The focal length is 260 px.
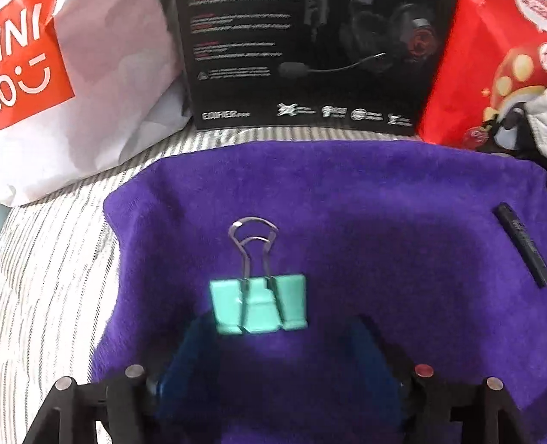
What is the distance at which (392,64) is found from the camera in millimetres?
170

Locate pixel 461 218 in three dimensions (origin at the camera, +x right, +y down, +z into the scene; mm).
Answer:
(138, -6, 159)

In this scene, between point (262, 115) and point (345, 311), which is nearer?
point (345, 311)

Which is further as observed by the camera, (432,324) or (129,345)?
(432,324)

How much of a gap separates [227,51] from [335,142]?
10.8cm

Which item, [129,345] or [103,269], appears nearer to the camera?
[129,345]

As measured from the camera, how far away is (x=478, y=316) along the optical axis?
11.5cm

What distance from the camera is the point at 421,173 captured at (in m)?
0.162

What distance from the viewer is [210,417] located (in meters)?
0.090

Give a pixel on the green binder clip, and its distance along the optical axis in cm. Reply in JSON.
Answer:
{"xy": [259, 306], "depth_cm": 11.2}

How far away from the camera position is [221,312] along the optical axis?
111mm

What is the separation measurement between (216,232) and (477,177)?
20.2 cm

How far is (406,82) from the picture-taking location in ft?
0.594

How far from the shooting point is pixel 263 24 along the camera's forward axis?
0.149m

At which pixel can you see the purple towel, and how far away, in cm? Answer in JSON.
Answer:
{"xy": [369, 218], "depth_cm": 15.5}

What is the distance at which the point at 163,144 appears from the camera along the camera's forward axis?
0.213 metres

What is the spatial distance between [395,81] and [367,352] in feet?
0.671

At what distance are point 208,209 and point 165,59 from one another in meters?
0.127

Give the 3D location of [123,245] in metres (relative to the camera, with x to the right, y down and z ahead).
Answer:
(-0.075, 0.010, 0.116)
